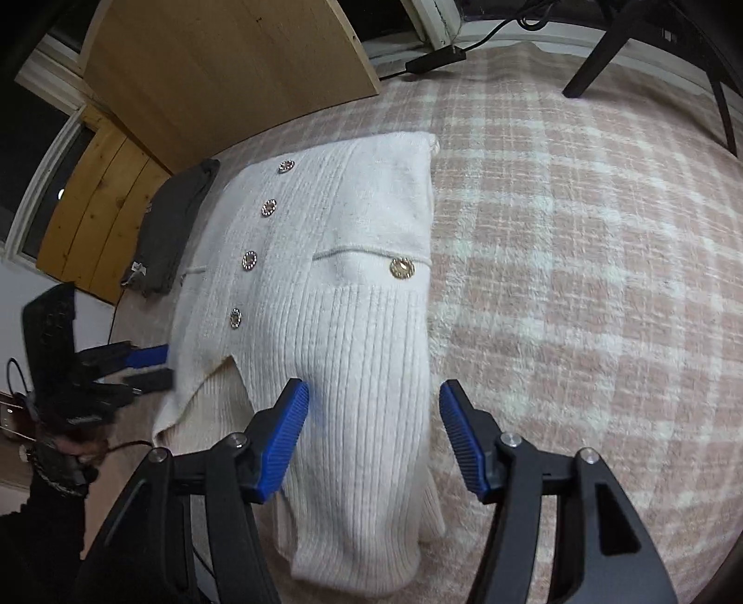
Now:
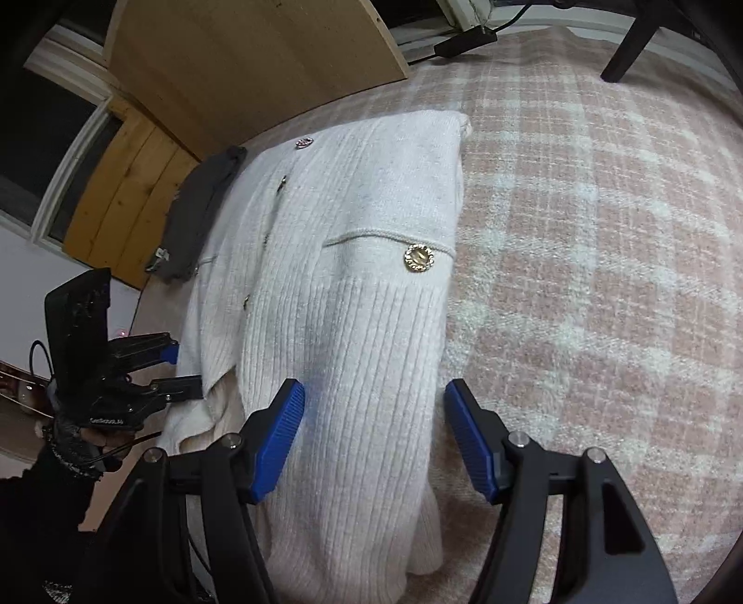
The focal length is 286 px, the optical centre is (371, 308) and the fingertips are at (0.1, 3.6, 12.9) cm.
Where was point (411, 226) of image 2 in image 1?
[393, 241]
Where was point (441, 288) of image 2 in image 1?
[423, 292]
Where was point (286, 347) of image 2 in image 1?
[284, 349]
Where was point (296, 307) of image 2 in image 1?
[292, 312]
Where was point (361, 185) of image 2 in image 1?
[345, 204]
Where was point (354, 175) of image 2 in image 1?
[337, 195]
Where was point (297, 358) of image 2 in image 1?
[297, 362]
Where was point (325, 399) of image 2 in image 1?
[334, 391]
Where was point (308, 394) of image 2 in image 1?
[312, 391]
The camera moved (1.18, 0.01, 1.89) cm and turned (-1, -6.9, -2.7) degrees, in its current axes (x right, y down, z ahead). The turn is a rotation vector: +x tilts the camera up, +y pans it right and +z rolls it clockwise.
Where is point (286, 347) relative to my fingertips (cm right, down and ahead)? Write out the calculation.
In image 1: (284, 349)
Lens distortion: small
Corrected for the turn = (284, 349) rotated by (1, 6.9, 2.7) degrees = (319, 340)
Disparity in x = 319 - 286 = 33 px
Pixels from centre = 319 - 371 = -52 px
Depth = (focal length * move right - pixels from centre * move ahead) / disparity = (286 * 1.18 - (-52) * 1.89) / 33 = (337.48 - (-98.28)) / 33 = 435.76 / 33 = 13.2 cm
Right of the camera ~ -4.1 cm
Down from the camera ~ 1.9 cm
Offset = (right, down, depth) - fingertips = (-4.1, 1.9, 13.2) - (0.1, 3.6, 12.9) = (-4.2, -1.7, 0.3) cm
Between the fingers? maybe
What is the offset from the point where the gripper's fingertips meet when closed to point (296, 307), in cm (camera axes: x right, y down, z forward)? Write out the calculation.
In image 1: (292, 312)
Lens distortion: small
Corrected for the turn = (292, 312) rotated by (1, 6.9, 2.7) degrees = (328, 304)
Disparity in x = 328 - 296 = 32 px
Pixels from centre = 328 - 371 = -43 px
Depth = (focal length * move right - pixels from centre * move ahead) / disparity = (286 * 1.18 - (-43) * 1.89) / 32 = (337.48 - (-81.27)) / 32 = 418.75 / 32 = 13.1 cm
Right of the camera = (x - centre x) * depth / focal length = (296 - 371) * 13.1 / 286 = -3.4 cm
Down from the camera = (y - centre y) * depth / focal length = (307 - 308) * 13.1 / 286 = 0.0 cm
Offset = (right, down, depth) - fingertips = (-3.4, 0.0, 13.1) - (0.1, 3.6, 12.9) = (-3.5, -3.6, 0.2) cm
Between the fingers? no
